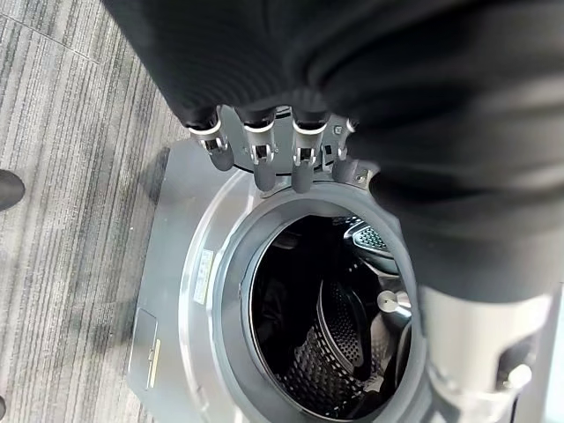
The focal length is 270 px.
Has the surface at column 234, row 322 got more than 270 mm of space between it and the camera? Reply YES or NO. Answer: YES
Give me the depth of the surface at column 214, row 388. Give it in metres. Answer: 0.39 m
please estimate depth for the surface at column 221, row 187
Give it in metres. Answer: 0.43 m
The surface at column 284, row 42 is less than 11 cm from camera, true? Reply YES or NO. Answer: YES
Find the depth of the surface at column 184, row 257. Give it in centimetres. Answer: 45 cm
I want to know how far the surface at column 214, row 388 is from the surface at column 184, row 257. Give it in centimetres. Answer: 20 cm
